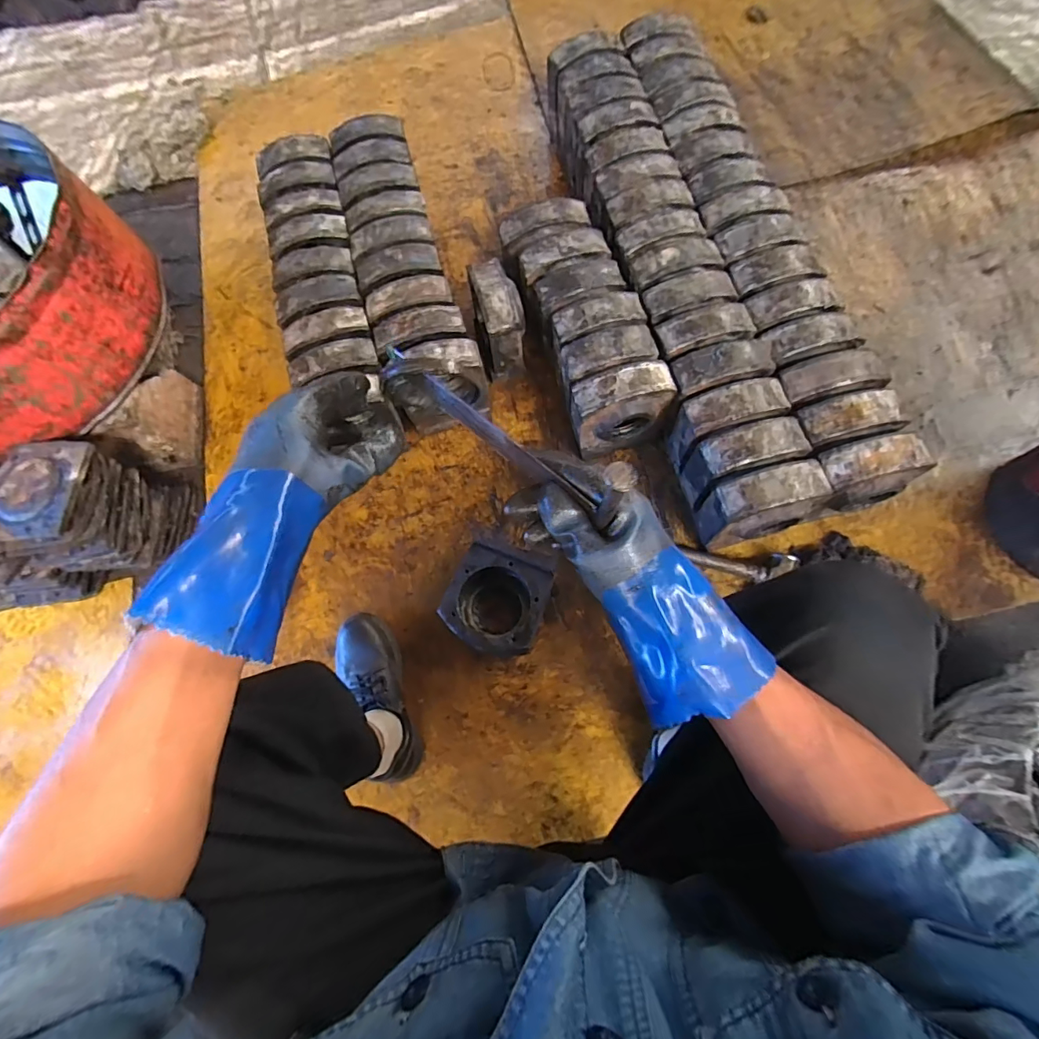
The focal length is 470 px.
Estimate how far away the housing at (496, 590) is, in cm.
81.2
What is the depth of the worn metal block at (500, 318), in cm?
94.9
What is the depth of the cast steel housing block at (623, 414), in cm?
85.1
